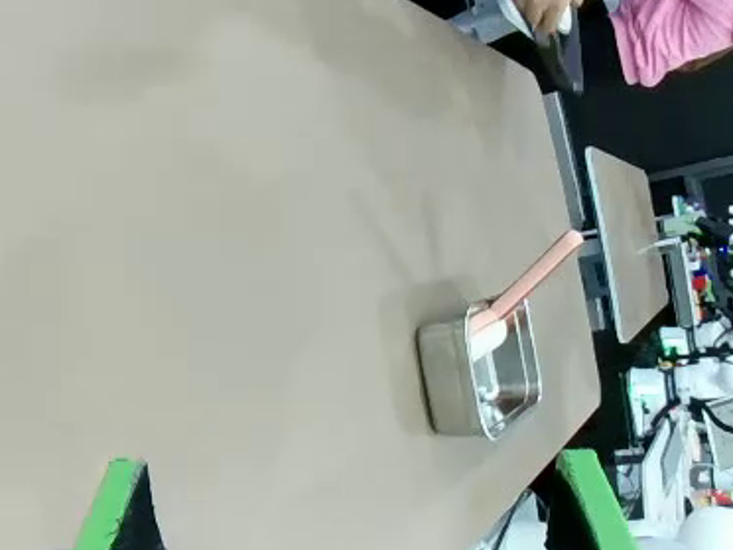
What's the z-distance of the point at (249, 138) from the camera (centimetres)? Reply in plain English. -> From where the picture was taken, the point at (249, 138) is about 49.1 centimetres away.
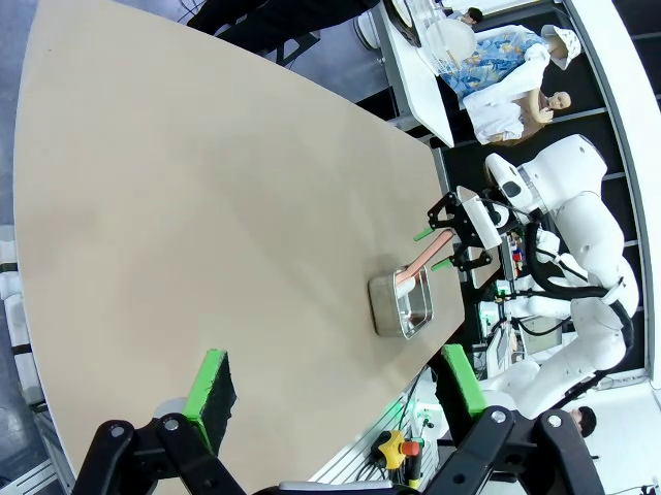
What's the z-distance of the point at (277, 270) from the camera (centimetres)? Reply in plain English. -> From where the picture was taken, the point at (277, 270) is about 45.8 centimetres away.
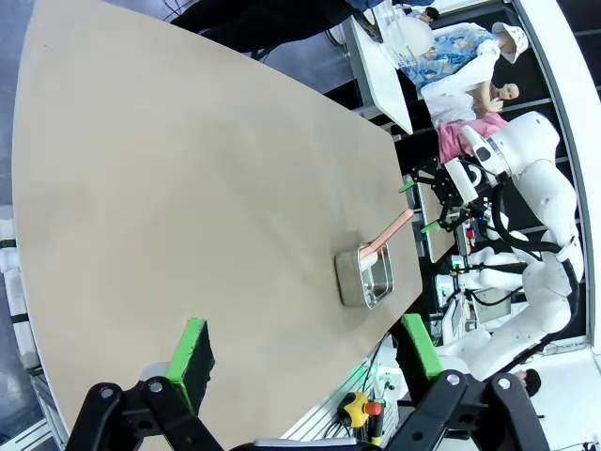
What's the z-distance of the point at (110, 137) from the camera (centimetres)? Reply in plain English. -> From where the picture was taken, the point at (110, 137) is about 30.0 centimetres away.
